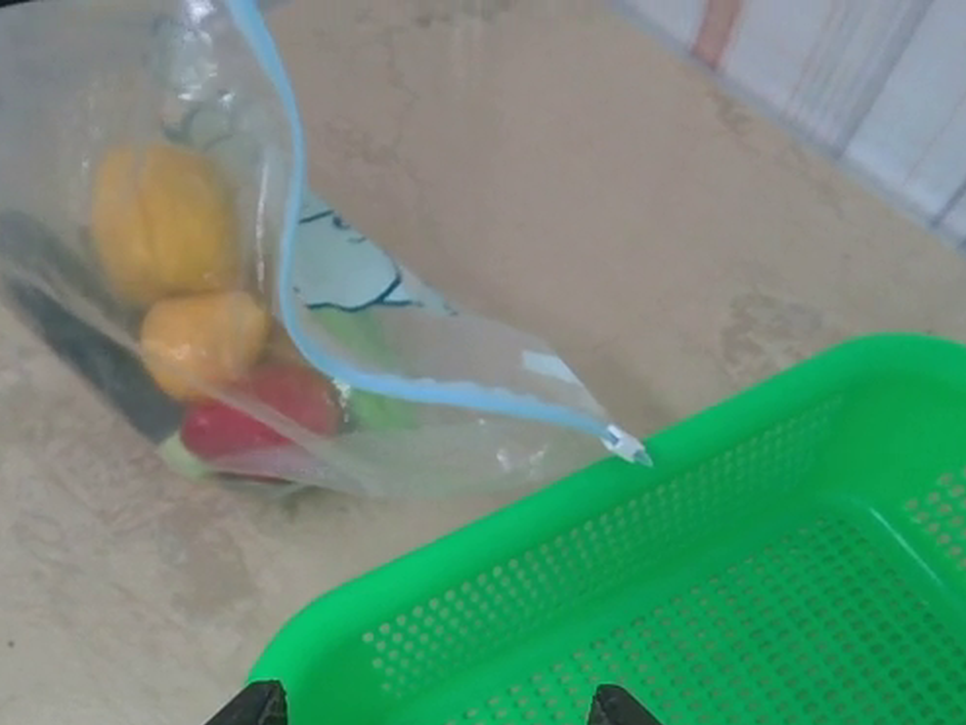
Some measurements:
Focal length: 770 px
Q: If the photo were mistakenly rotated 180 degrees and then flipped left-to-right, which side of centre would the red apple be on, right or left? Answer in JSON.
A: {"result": "left"}
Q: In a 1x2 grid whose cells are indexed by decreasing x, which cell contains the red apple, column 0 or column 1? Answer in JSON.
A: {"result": "column 1"}
